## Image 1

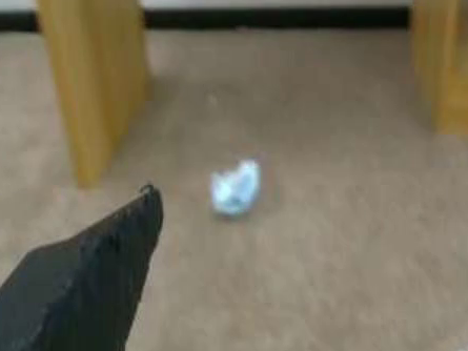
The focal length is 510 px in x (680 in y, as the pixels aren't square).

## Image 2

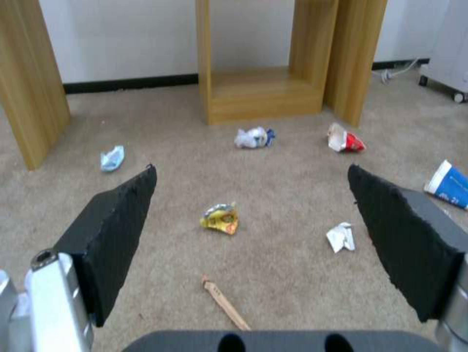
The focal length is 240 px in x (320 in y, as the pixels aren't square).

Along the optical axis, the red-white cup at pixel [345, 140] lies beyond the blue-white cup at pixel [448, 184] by 18 centimeters.
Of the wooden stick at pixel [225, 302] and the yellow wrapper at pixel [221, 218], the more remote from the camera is the yellow wrapper.
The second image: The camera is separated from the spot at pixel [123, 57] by 131 centimeters.
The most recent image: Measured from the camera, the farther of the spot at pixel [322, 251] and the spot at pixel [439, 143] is the spot at pixel [439, 143].
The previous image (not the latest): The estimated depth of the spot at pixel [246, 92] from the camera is 116 centimeters.
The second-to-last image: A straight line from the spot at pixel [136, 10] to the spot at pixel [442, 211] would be 75 centimeters long.
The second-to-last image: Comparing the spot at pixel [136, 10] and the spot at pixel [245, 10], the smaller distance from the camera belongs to the spot at pixel [136, 10].
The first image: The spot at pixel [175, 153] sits 101 centimeters from the camera.
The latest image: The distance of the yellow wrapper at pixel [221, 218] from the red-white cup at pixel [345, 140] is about 56 centimeters.
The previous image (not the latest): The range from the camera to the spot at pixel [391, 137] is 96 centimeters.
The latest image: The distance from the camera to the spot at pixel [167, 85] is 141 centimeters.
